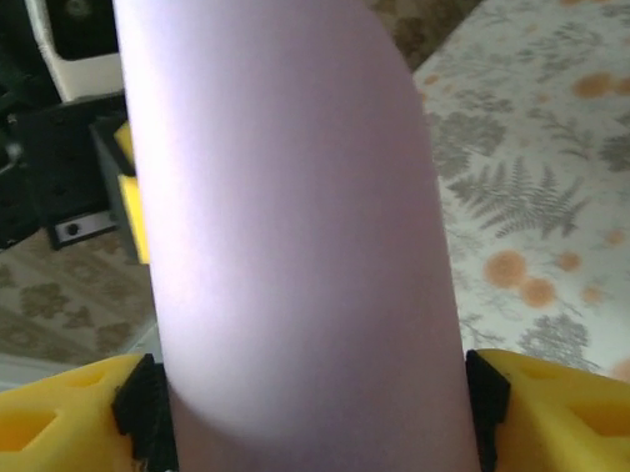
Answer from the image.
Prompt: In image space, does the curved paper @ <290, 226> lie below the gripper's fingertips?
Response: No.

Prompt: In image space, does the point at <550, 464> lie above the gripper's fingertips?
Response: No.

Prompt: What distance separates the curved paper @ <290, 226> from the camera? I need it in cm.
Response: The estimated depth of the curved paper @ <290, 226> from the camera is 7.4 cm.

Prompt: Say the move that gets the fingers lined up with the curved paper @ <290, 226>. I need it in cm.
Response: To line the gripper up with the curved paper @ <290, 226>, it should move 0.4 cm to the left and 3.5 cm up.

